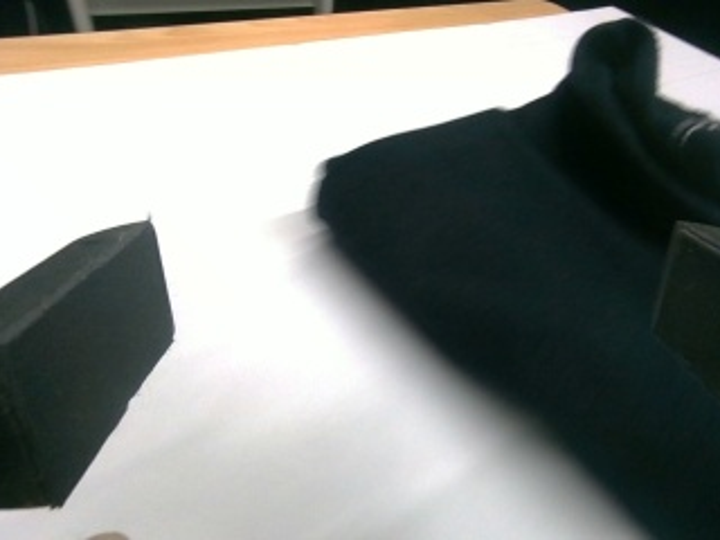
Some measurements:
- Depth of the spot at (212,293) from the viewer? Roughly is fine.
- ~192 mm
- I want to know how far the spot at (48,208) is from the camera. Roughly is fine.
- ~215 mm
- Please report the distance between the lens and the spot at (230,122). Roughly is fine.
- ~280 mm
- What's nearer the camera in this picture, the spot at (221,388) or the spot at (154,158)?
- the spot at (221,388)
